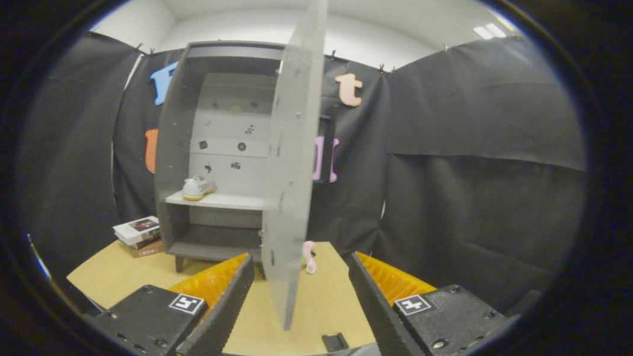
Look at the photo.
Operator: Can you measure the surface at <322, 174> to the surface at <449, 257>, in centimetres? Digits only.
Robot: 44.7
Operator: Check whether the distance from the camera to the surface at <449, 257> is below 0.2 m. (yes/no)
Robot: no
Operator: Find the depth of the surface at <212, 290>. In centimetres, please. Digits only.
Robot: 7.6
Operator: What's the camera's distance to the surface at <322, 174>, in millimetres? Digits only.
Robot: 527
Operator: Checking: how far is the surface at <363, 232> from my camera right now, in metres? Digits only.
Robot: 0.664
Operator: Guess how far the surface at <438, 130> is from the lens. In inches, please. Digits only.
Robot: 17.7
